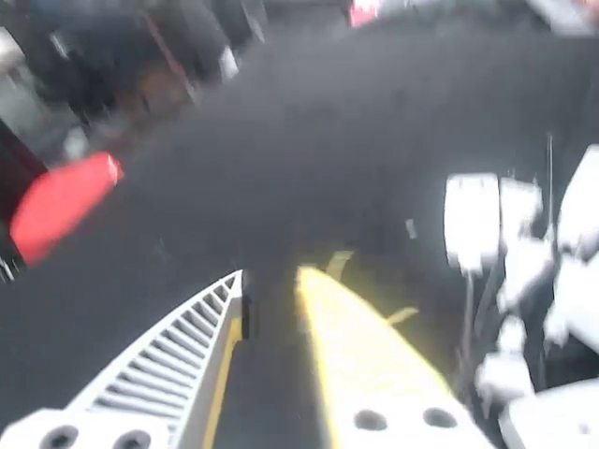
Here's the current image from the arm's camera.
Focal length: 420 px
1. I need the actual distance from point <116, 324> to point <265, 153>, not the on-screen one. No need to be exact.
Best guess: 20 centimetres.
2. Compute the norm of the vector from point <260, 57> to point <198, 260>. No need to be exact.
~34 centimetres
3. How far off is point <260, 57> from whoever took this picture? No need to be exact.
Roughly 57 centimetres.
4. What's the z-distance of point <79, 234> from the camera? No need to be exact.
Around 43 centimetres.
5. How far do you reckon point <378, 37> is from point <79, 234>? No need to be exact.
Around 39 centimetres, point to point.
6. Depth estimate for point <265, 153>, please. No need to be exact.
Depth: 41 centimetres.
